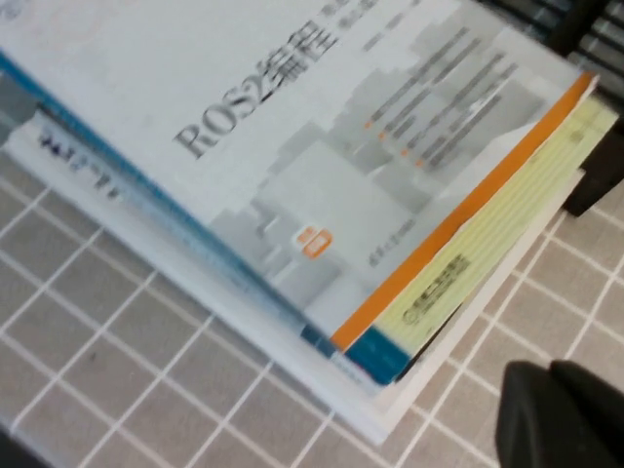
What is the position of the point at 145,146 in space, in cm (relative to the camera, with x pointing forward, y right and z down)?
(27.3, -7.6, -4.6)

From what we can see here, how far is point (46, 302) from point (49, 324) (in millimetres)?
14

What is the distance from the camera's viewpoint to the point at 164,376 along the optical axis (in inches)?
14.13

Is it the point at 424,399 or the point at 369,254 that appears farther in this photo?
the point at 424,399

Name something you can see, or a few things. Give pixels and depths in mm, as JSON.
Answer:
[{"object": "yellow-green book", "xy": [487, 245], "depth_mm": 273}, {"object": "table", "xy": [128, 362], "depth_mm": 361}]

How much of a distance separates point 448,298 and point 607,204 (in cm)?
21.5

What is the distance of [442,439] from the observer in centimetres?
35.4

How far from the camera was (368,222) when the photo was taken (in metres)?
0.260

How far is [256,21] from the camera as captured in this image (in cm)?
29.5

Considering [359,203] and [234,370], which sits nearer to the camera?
[359,203]

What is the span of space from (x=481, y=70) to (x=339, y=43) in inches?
2.73

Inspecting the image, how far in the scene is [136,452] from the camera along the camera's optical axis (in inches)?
13.54

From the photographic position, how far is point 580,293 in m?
0.389

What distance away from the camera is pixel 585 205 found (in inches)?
15.47

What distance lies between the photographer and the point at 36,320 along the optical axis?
367mm

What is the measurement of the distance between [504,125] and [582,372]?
191 millimetres

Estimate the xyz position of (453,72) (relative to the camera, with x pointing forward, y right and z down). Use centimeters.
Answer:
(28.6, 6.9, -8.4)
